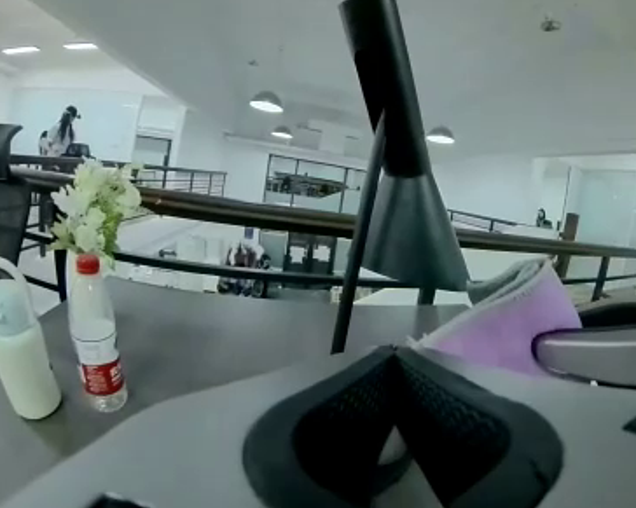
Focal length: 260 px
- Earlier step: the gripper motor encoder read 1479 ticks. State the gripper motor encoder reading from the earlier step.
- The encoder reading was 1479 ticks.
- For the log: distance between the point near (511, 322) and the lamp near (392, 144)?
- 0.16 m
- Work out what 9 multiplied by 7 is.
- 9 multiplied by 7 is 63.
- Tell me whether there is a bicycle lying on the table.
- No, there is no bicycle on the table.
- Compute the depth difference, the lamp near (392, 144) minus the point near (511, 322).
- 0.05 m
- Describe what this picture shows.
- A grey table with bottles, pale flowers, a dark cone-shaped object and something purple stands beside a railing in a bright, white-walled building, with black gripper fingers in the foreground.
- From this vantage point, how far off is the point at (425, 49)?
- 2.67 m
